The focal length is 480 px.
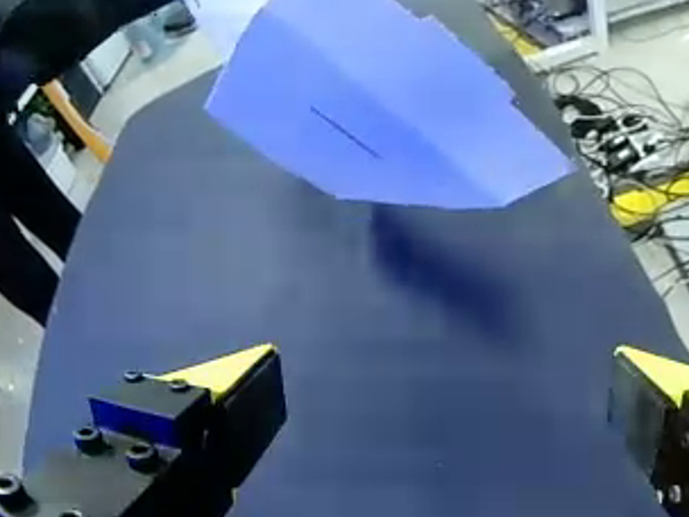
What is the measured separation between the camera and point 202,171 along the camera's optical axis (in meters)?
0.604

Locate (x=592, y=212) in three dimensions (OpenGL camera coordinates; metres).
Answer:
(0.191, 0.033, -0.334)

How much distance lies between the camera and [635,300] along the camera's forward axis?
0.282m

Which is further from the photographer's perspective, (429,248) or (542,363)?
(429,248)

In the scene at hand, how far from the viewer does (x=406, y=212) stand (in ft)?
1.361

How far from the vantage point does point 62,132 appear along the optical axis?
3.135 metres

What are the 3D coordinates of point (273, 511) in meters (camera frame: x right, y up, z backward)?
(-0.060, -0.185, -0.315)

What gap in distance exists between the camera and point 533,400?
0.922 feet

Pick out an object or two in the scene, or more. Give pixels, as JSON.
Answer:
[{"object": "cardboard box", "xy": [366, 94]}]

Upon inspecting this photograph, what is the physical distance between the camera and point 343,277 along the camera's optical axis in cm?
40.5

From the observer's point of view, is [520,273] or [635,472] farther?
[520,273]

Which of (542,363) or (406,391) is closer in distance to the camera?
(542,363)

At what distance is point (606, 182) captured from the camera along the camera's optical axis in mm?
1152

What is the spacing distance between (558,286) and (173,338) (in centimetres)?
35.4

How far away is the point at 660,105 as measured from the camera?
124.4cm

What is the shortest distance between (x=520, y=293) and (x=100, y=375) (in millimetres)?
435

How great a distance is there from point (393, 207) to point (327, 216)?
0.067 meters

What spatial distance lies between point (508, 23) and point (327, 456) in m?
1.889
